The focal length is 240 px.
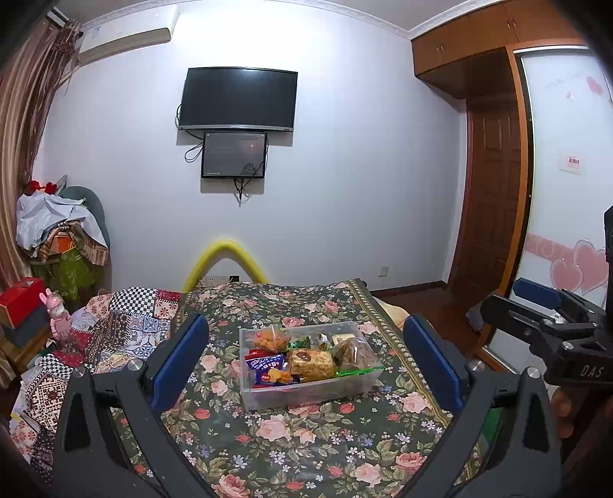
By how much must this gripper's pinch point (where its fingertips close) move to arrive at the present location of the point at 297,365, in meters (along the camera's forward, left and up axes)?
(0.230, 0.016, -0.162)

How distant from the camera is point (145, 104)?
1.060 meters

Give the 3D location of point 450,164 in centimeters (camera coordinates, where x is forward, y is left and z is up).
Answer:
(187.2, -138.7, 81.0)

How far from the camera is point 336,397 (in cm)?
37.6

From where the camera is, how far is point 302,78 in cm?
131.2

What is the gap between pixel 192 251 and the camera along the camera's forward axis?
1442mm

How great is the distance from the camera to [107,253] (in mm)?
1117

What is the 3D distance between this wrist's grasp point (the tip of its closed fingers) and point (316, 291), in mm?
778

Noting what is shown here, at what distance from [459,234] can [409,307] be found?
2.988ft

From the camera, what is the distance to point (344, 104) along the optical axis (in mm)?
1446

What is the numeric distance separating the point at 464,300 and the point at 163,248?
103.23 inches

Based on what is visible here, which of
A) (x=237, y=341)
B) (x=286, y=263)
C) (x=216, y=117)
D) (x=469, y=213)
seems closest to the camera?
(x=237, y=341)

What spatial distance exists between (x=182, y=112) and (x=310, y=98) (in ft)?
2.792

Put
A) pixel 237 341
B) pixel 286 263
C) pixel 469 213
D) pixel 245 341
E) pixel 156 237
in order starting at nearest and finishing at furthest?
pixel 245 341 → pixel 237 341 → pixel 156 237 → pixel 286 263 → pixel 469 213

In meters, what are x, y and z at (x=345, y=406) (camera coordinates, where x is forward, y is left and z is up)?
(0.353, -0.069, -0.288)

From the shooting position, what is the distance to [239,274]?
5.187ft

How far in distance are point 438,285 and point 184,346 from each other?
2.619 metres

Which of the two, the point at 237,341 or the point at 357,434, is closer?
the point at 357,434

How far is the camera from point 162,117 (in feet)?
3.711

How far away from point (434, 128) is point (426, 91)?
371 millimetres

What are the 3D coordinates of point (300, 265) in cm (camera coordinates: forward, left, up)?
(170.4, 4.7, -12.6)

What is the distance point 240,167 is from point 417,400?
54.66 inches

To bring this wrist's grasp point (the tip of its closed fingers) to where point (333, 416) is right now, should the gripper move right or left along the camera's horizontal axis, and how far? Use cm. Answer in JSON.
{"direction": "right", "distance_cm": 4.6}

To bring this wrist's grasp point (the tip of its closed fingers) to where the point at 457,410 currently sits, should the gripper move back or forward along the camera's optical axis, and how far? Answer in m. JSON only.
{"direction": "back", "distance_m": 0.076}

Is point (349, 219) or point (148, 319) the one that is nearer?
point (148, 319)

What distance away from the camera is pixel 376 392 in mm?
388
